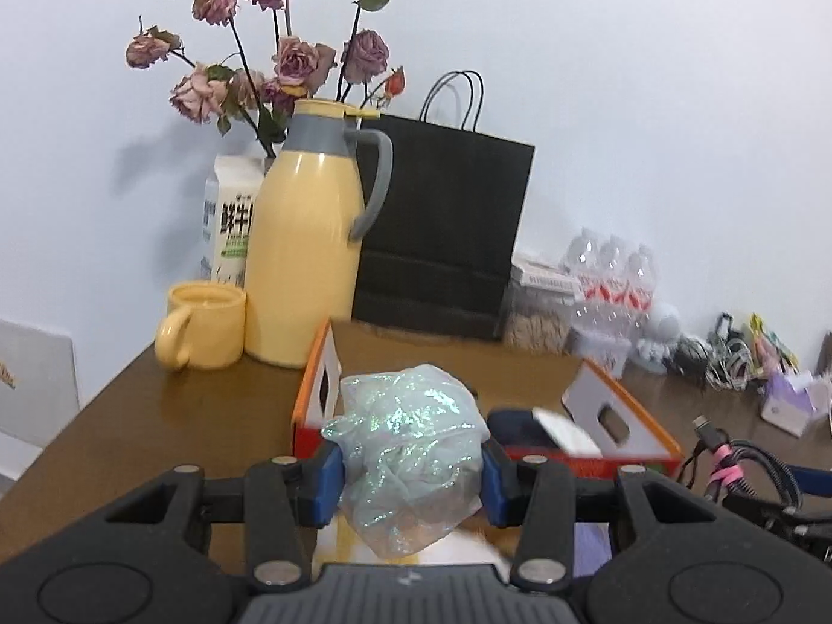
> Looking at the yellow jug @ (311, 219), how wide is it?
The width of the yellow jug @ (311, 219) is 0.129 m.
> Range to the shimmery plastic bag @ (412, 429)?
The camera sees the shimmery plastic bag @ (412, 429) at a depth of 0.132 m.
